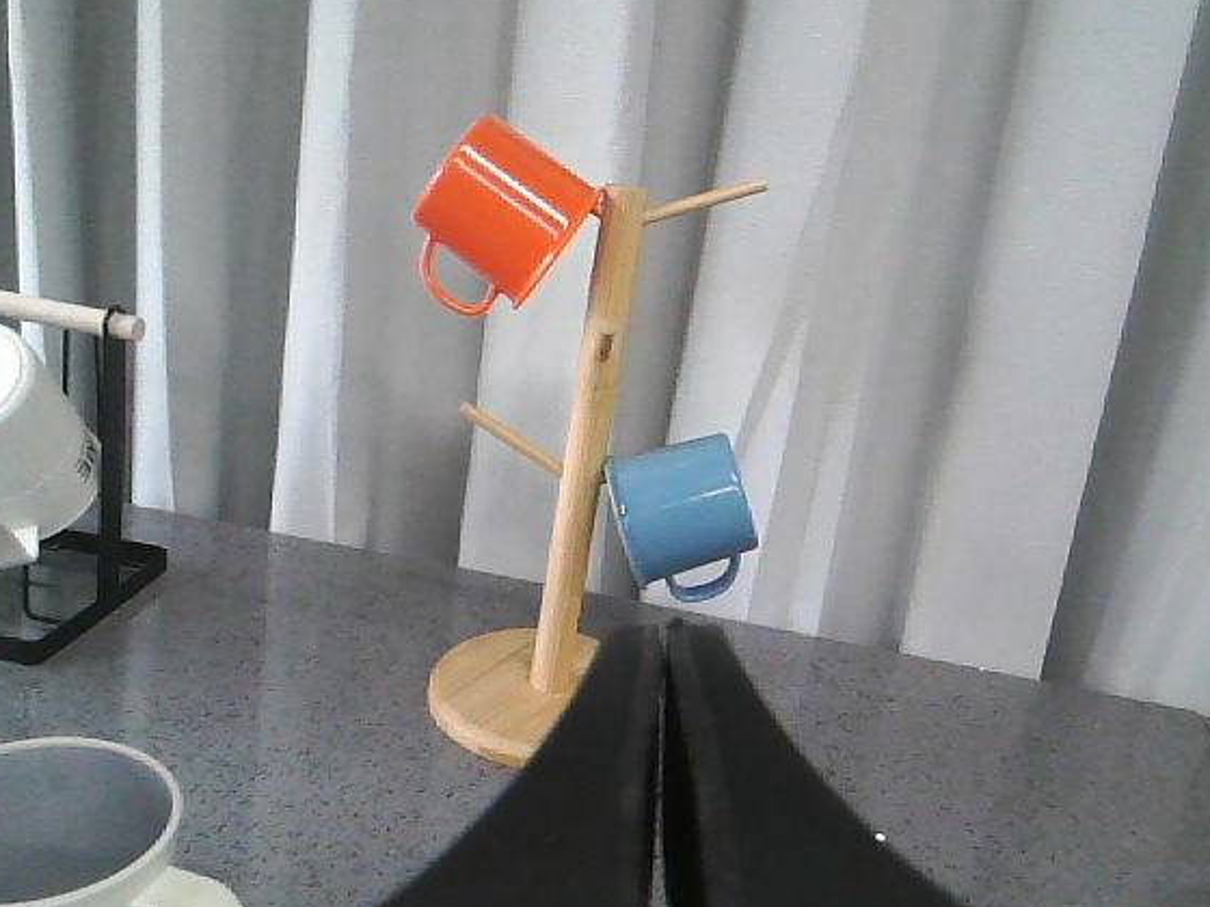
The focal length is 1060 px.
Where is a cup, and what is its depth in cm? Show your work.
Position in the image: (681, 512)
Edge pixels: (624, 538), (747, 504)
Apparent size = √((747 − 624)² + (538 − 504)²) = 128 px
Physical size ≈ 6.6 cm
Depth = focal length × physical size ÷ apparent size = 1060 × 6.6 ÷ 128 = 54.7 cm
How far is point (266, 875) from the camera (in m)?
0.448
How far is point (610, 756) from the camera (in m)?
0.084
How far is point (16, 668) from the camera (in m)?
0.554
